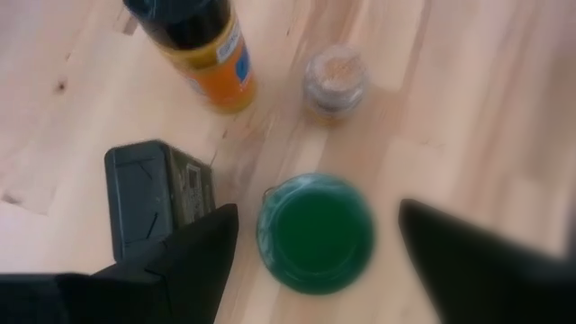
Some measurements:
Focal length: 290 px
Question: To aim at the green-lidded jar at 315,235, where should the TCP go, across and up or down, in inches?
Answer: 0.0 in to the left, 0.3 in down

